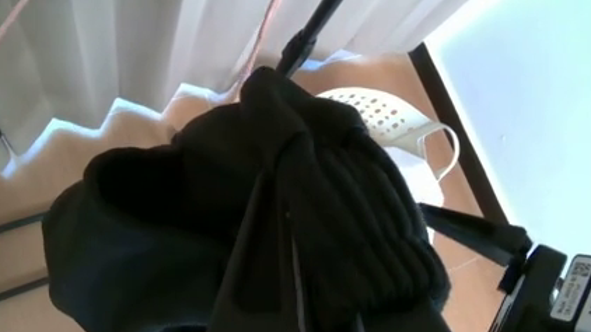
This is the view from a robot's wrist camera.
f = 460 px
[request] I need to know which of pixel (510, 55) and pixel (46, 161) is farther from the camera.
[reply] pixel (510, 55)
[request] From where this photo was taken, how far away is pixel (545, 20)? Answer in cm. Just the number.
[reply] 135
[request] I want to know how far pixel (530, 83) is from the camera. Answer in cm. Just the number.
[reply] 145
